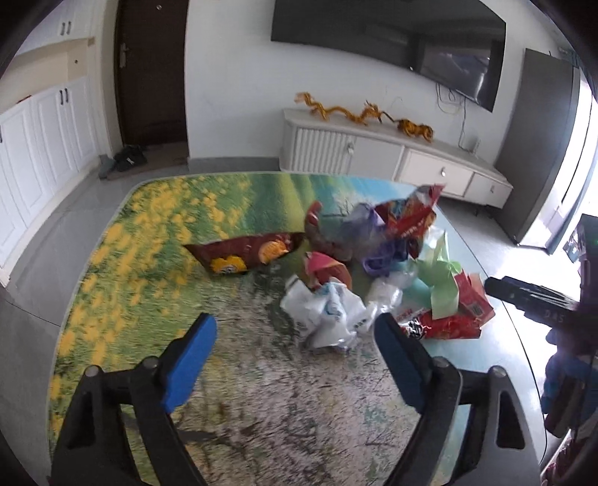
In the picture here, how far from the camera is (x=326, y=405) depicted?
0.494 ft

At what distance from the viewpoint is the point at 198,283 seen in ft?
0.73

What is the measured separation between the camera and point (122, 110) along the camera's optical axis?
137.1 centimetres

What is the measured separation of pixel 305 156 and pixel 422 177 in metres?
0.72

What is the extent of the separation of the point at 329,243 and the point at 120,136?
2.41m

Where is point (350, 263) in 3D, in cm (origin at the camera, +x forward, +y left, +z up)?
(26.3, -6.4, -1.3)

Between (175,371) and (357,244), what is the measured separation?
0.707ft

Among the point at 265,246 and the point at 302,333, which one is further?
the point at 265,246

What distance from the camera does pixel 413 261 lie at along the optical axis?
26.0 centimetres

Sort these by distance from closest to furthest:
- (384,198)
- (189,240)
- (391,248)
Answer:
(391,248)
(189,240)
(384,198)

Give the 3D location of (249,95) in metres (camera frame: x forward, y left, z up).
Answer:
(1.043, 0.259, 0.871)

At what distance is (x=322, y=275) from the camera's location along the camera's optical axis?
211 millimetres

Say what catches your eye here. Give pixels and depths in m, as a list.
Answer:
- crumpled white paper ball [325,314]: 0.159 m
- brown snack packet [243,254]: 0.204 m

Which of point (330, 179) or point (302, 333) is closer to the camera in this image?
point (302, 333)

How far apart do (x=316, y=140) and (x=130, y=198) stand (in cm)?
90.0

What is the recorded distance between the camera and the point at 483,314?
0.642ft

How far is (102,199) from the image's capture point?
109.5 centimetres

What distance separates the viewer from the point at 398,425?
136 mm
